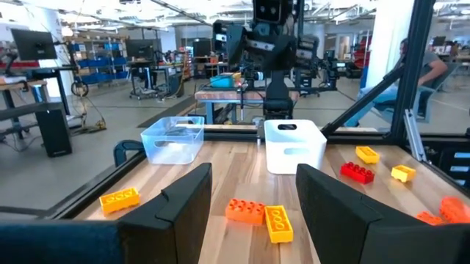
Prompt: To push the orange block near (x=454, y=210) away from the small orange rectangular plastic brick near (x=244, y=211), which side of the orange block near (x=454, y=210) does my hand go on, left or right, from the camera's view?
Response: left

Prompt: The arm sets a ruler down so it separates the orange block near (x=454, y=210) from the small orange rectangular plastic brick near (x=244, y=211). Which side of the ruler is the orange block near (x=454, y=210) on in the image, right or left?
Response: right

